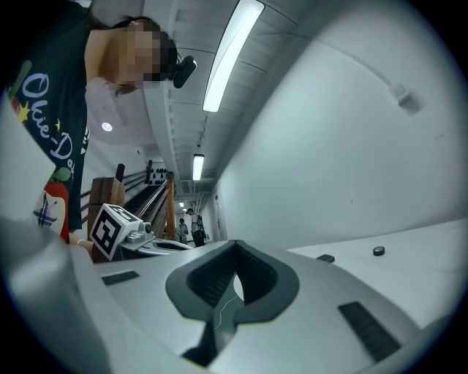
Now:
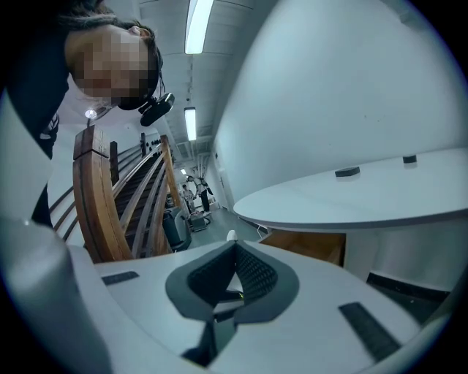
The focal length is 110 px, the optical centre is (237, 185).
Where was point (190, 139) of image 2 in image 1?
[194, 179]
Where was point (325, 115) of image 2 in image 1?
[317, 194]
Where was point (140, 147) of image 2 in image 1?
[144, 174]
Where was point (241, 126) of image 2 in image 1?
[243, 181]
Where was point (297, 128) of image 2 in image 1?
[292, 200]
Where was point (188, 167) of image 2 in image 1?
[187, 201]
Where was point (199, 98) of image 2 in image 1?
[208, 146]
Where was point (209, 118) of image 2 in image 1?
[214, 163]
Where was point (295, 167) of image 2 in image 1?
[288, 232]
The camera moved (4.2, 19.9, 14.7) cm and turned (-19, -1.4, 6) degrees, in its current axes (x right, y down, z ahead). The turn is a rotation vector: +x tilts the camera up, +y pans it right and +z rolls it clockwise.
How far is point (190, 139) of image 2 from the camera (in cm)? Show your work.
Match in image 1: (194, 179)
Lens distortion: too large to triangulate
Depth by eye ≈ 268.9 cm
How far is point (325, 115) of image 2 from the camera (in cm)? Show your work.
Match in image 1: (317, 194)
Lens distortion: too large to triangulate
Depth by eye ≈ 47.5 cm
